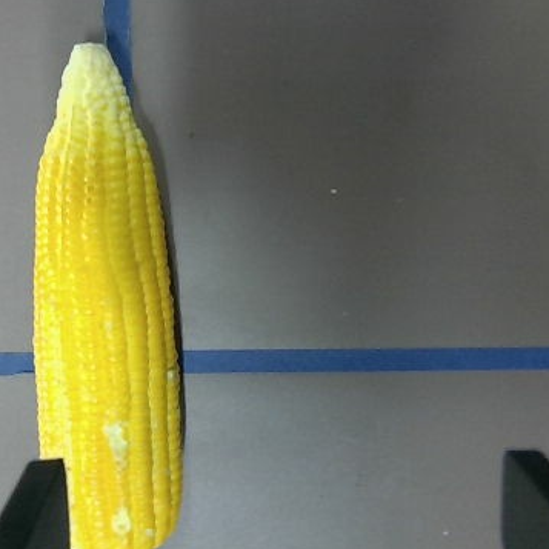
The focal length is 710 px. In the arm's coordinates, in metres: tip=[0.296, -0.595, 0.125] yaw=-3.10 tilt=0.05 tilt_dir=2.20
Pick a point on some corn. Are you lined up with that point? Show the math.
Corn: at (105, 320)
Going straight down, the gripper lands at: (247, 308)
Offset right in the picture ≈ -0.050 m
Offset up in the picture ≈ 0.012 m
Picture right, in the arm's axes = (cos(yaw), sin(yaw)) = (cos(-3.10), sin(-3.10)) = (-0.999, -0.042)
Picture up, in the arm's axes = (-sin(yaw), cos(yaw)) = (0.042, -0.999)
Move = offset right × picture right + offset up × picture up = -0.050 × (-0.999, -0.042) + 0.012 × (0.042, -0.999) = (0.050, -0.010) m
New position = tip + move = (0.296, -0.595) + (0.050, -0.010) = (0.346, -0.605) m
Distance to move = √(0.050² + (-0.010)²) = 0.051 m
Lined up (within 0.02 m)? 0.051 ≥ 0.02, so no
